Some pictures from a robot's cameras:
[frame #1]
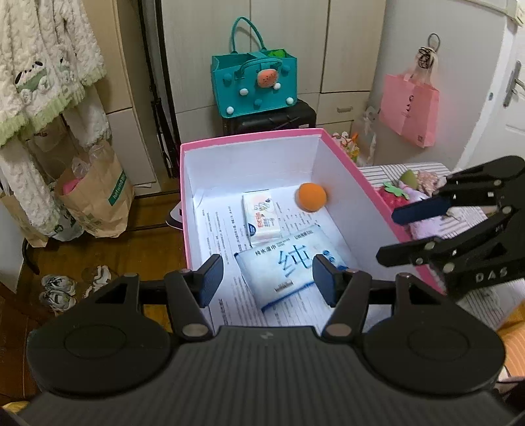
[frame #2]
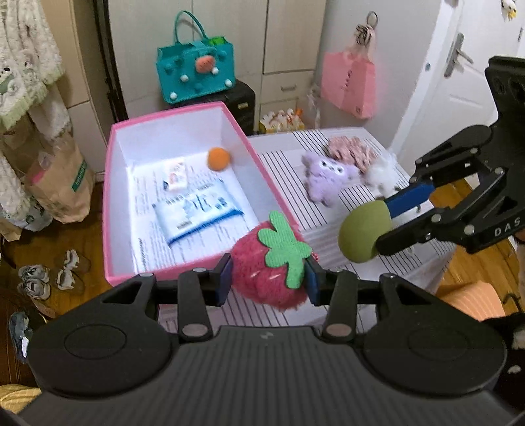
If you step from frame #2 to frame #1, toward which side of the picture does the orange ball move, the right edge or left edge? Right edge.
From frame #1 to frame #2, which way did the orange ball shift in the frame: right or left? Left.
